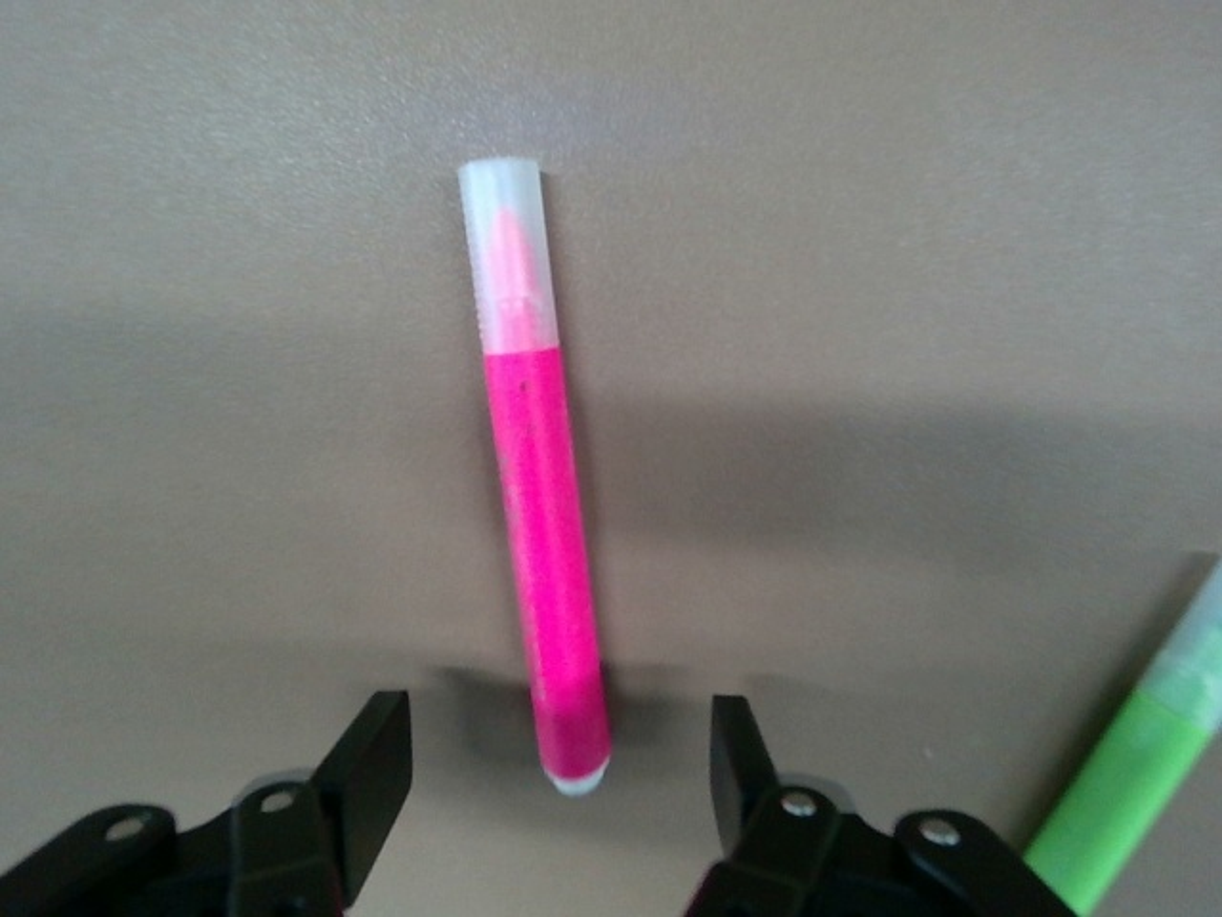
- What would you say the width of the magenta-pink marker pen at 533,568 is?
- 1.5 centimeters
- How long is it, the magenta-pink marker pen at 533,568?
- 13.1 centimeters
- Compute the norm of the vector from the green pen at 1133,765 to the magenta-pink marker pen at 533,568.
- 13.6 centimeters
